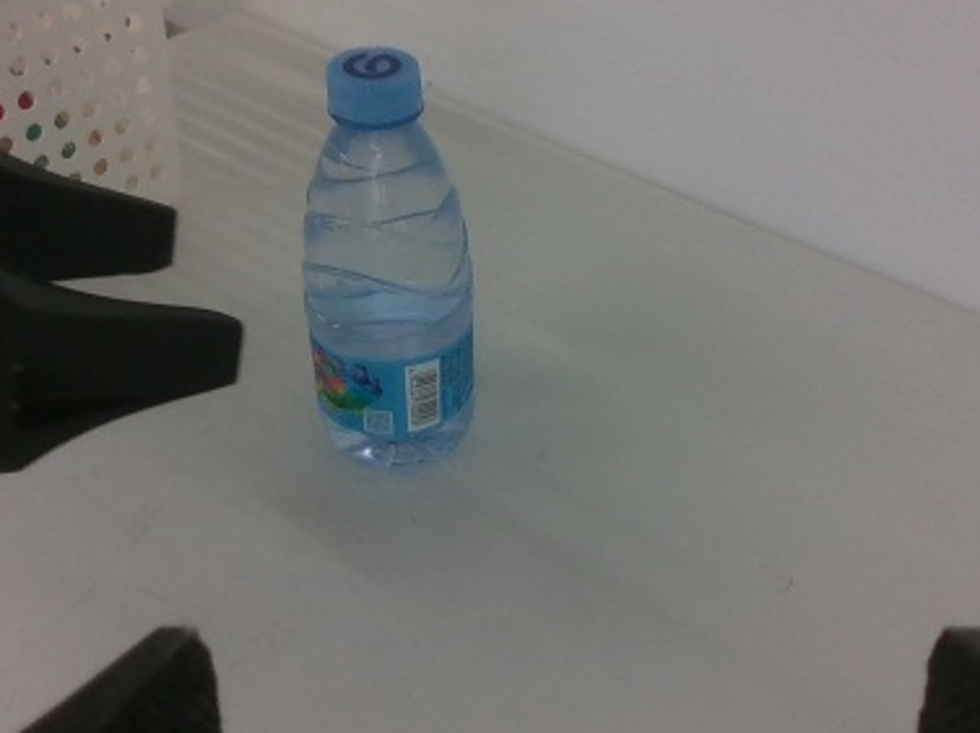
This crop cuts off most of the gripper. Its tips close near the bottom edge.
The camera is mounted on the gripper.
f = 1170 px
The TCP must translate sideways to align with the bottle, by 2.0 inches left.
Only counting the approach direction, the bottle is forward of the fingertip plane by 11.9 inches.
